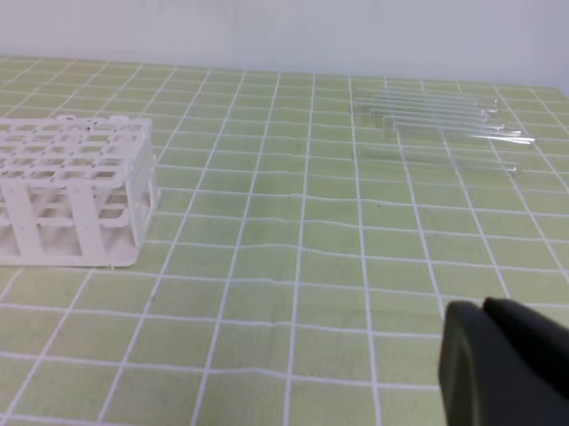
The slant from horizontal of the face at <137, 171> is 88 deg.
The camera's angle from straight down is 58 deg.
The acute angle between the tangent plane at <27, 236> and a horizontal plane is 77 deg.
